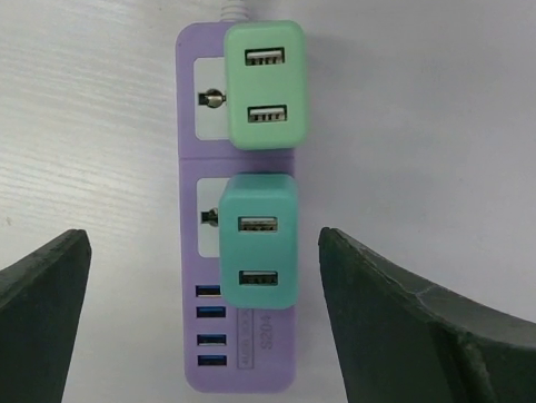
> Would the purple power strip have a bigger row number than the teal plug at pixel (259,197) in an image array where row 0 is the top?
Yes.
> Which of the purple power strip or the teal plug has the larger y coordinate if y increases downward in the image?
The purple power strip.
